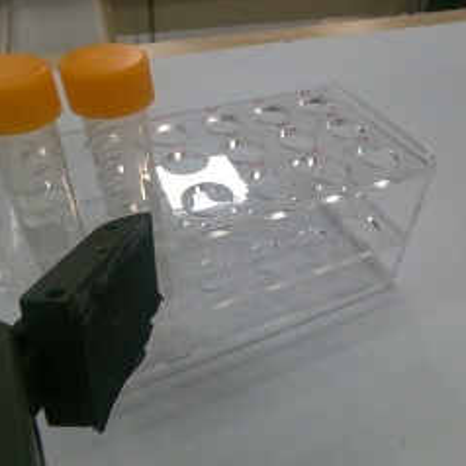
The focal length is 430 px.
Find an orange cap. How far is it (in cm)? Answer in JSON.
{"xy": [102, 69], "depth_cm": 9.8}
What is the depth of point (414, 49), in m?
0.465
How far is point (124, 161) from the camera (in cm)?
11.3
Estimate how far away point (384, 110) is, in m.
0.355
